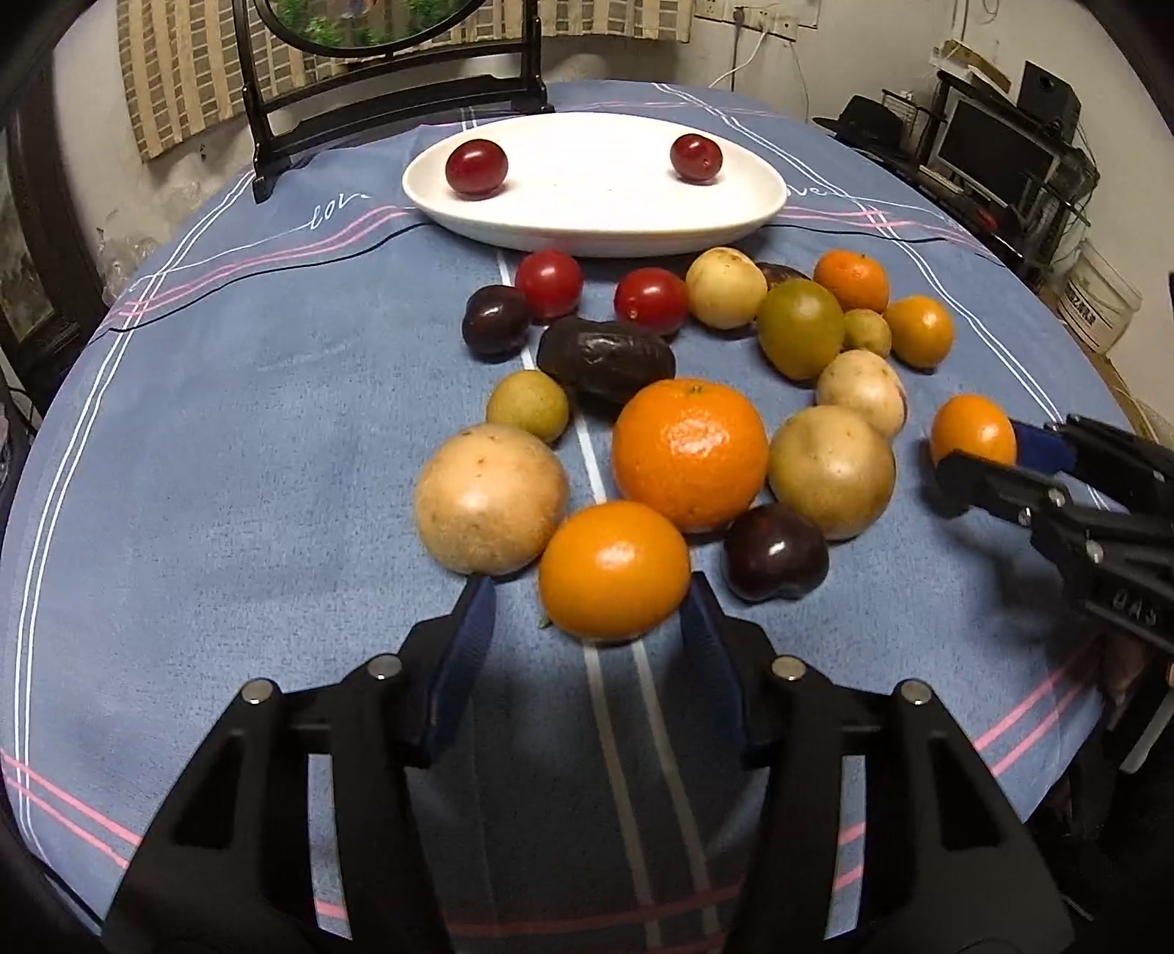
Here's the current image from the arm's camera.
From the image, the width of the smooth orange at pixel (615, 569) is estimated at 1.5 inches.
The Euclidean distance from the pale round fruit at pixel (489, 500) to the larger dimpled orange at pixel (690, 453) measures 2.0 inches.
In this image, the depth of the pale round fruit is roughly 4.4 inches.
In camera coordinates, the dark plum has a depth of 4.4 inches.
From the viewpoint of this photo, the white oval plate is 9.8 inches away.
